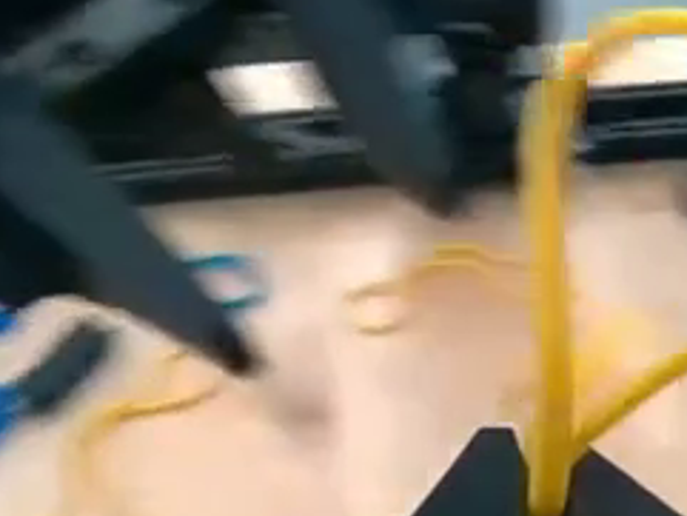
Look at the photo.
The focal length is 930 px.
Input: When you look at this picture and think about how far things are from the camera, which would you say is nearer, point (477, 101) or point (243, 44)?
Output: In this photo, of point (477, 101) and point (243, 44), the one closer to the camera is point (243, 44).
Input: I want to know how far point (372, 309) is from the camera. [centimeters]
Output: Looking through the camera, point (372, 309) is about 50.3 cm away.
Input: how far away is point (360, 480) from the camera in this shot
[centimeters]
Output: The depth of point (360, 480) is 40.8 cm.
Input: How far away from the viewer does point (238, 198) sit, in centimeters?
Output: Point (238, 198) sits 60.0 cm from the camera.
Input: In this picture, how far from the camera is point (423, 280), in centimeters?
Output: Seen from the camera, point (423, 280) lies at a depth of 52.1 cm.
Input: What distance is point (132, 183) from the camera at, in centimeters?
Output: From the viewpoint of this photo, point (132, 183) is 59.6 cm away.
